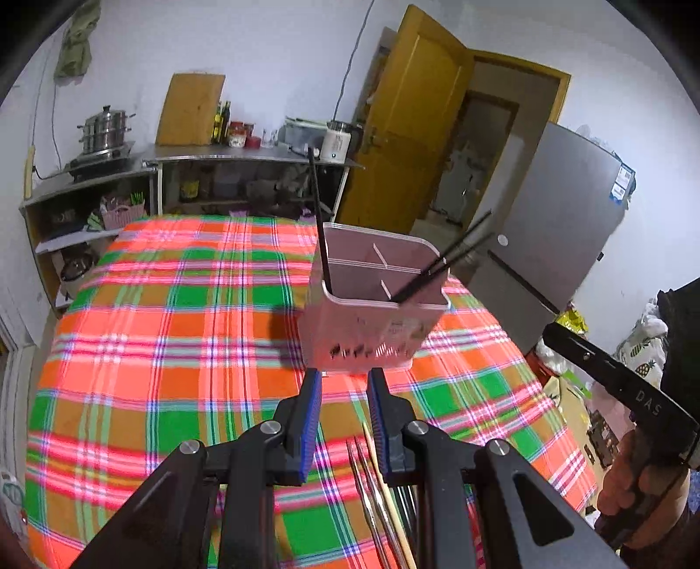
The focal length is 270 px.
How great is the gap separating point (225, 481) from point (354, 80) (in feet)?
6.83

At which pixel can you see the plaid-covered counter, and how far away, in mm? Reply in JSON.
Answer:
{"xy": [175, 333], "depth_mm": 273}

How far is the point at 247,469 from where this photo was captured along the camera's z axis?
60 millimetres

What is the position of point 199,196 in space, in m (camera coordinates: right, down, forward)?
(-0.847, -0.631, 1.282)

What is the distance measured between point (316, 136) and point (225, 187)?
24.19 inches

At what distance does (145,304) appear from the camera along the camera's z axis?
0.28 meters

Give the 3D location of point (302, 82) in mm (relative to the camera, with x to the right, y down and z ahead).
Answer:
(-281, -1396, 1233)

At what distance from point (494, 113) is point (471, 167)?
3.542 ft

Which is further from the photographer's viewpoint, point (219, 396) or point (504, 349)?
point (504, 349)

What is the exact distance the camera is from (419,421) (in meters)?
0.08

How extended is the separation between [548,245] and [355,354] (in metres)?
1.14

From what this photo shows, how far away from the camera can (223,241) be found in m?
0.46

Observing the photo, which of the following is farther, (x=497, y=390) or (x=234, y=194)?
(x=234, y=194)

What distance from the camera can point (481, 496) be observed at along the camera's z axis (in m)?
0.06

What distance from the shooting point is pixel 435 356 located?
0.38 m

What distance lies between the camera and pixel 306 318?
0.32m

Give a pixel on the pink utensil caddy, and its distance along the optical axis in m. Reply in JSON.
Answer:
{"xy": [376, 324], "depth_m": 0.272}

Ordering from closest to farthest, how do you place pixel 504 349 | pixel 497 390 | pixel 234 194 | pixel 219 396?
pixel 219 396 < pixel 497 390 < pixel 504 349 < pixel 234 194

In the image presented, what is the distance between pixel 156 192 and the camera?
87.4cm
